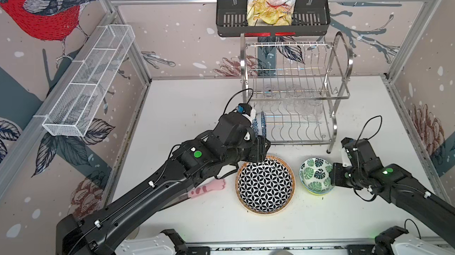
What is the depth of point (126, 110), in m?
1.17
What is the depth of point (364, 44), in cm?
115.2
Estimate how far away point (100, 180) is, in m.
0.92
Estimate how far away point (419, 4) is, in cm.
99.4
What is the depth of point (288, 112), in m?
1.04
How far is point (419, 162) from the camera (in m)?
0.96
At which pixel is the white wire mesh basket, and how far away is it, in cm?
(73, 111), 71.8 cm
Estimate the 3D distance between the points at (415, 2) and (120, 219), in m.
1.16
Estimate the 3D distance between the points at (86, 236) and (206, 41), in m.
0.86
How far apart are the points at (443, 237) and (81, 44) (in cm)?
108.7
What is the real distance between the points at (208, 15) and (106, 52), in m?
0.40
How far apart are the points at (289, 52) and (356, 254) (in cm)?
81.5
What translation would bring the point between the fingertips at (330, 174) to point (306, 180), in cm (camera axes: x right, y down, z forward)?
-8.0, 2.0, 0.7
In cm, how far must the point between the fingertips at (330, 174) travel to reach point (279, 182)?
17.4
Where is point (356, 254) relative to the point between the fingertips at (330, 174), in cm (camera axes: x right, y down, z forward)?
4.3, 20.1, -10.7
